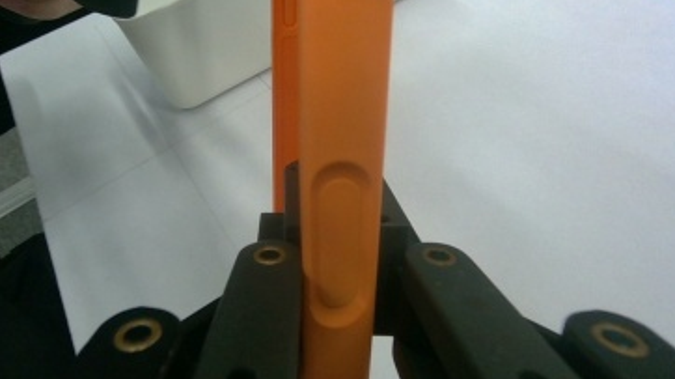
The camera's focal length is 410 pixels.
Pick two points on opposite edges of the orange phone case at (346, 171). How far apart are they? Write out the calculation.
True size ≈ 1.2 cm
Edges: (301, 171), (381, 171)
Apparent size = 381 - 301 = 80 px
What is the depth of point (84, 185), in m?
0.31
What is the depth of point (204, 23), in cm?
28.4
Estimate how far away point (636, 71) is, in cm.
27.8
